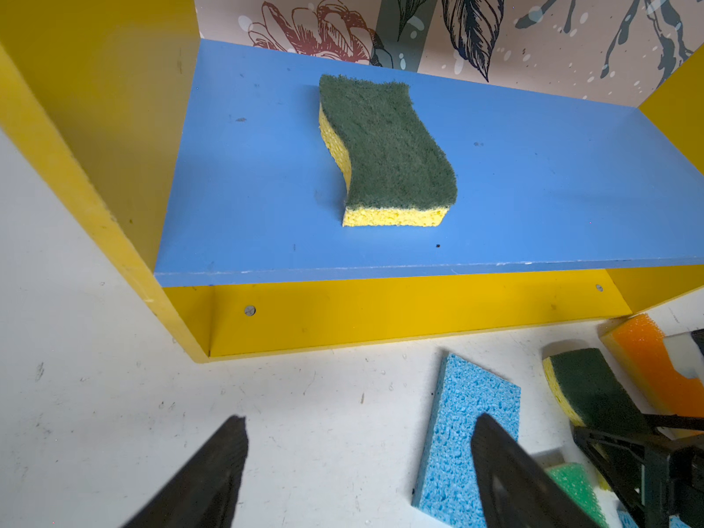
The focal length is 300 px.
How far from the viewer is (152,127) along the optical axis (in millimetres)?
137

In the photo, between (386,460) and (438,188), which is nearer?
(438,188)

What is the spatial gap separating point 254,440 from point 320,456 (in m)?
0.053

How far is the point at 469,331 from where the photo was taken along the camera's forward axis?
12.22 inches

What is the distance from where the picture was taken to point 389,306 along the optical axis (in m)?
0.304

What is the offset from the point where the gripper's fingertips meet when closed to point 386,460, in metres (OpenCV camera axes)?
(0.028, 0.102, 0.153)

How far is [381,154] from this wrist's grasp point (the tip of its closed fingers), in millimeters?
138

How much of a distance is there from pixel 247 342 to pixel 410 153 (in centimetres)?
19.4

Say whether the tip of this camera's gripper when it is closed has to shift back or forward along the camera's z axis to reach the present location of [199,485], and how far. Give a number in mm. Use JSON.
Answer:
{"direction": "back", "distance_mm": 25}

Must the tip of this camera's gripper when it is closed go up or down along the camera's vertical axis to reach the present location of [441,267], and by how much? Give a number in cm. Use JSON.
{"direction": "up", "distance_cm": 4.7}

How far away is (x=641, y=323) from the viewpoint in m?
0.351

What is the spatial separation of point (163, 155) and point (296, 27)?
0.392 m

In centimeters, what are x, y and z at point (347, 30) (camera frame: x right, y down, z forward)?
(-0.7, -33.1, 44.3)

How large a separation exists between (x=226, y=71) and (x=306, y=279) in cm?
16.8

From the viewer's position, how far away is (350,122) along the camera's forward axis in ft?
0.599

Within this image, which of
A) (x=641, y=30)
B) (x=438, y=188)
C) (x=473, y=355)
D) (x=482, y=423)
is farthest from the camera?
(x=641, y=30)

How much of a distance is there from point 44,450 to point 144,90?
23.9 cm

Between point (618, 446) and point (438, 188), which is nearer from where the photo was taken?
point (438, 188)

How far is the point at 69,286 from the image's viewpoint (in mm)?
262

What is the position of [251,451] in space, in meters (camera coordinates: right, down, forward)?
(-0.077, 0.134, 0.232)

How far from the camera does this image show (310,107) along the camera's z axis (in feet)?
0.723

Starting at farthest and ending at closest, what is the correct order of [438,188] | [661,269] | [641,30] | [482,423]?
[641,30] → [661,269] → [438,188] → [482,423]

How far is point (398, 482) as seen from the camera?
0.242 m

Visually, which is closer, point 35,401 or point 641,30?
point 35,401

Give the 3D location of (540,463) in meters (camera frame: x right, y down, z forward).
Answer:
(0.172, 0.170, 0.271)

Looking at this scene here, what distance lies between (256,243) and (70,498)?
209mm

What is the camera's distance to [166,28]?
157mm
